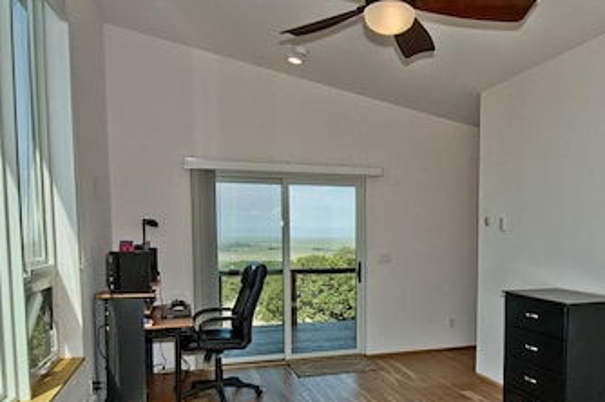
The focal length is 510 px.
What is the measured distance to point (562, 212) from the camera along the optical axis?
3647 mm

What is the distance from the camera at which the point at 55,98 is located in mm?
3518

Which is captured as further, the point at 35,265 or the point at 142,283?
the point at 142,283

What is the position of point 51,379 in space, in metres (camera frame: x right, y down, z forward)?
(-1.33, 0.98, 2.94)

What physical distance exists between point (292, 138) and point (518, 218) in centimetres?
249

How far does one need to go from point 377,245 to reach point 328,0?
276 centimetres

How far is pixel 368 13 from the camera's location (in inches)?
92.4

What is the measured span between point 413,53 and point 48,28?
2.25 m

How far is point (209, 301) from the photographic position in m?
5.27

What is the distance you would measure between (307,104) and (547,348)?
355 centimetres

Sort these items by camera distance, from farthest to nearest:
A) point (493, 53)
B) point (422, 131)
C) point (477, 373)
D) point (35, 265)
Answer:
point (422, 131) > point (477, 373) > point (493, 53) > point (35, 265)

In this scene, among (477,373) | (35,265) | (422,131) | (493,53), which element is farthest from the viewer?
(422,131)

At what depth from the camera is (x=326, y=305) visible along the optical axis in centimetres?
563

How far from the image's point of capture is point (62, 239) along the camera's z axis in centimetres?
346

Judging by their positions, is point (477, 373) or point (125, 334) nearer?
point (125, 334)

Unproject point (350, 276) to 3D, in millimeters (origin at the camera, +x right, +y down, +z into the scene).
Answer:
(555, 844, 5627)

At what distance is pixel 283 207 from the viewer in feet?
18.2

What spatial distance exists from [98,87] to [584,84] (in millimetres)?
3858

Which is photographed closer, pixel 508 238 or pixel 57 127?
pixel 57 127

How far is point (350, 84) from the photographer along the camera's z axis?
213 inches

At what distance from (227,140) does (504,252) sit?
2928 mm

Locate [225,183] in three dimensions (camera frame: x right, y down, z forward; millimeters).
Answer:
(-737, -148, 5468)

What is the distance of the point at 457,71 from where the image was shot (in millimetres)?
4359
